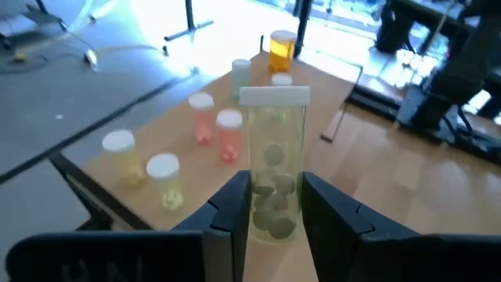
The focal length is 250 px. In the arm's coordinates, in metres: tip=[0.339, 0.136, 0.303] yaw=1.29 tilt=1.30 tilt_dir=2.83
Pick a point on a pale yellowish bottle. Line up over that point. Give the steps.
Pale yellowish bottle: pixel (272, 149)
Going straight down, the gripper lands at: (276, 187)
Offset right in the image ≈ -0.004 m
Offset up in the image ≈ 0.002 m
Image right, in the arm's axes = (cos(yaw), sin(yaw)) = (cos(1.29), sin(1.29)) = (0.277, 0.961)
Image up, in the arm's axes = (-sin(yaw), cos(yaw)) = (-0.961, 0.277)
Move = offset right · image right + offset up · image up = -0.004 · (0.277, 0.961) + 0.002 · (-0.961, 0.277) = (-0.003, -0.003) m
Target = tip + move = (0.339, 0.136) + (-0.003, -0.003) = (0.336, 0.133) m
Length of the move = √((-0.003)² + (-0.003)²) = 0.004 m
Already lined up (within 0.02 m)? 0.004 < 0.02, so yes
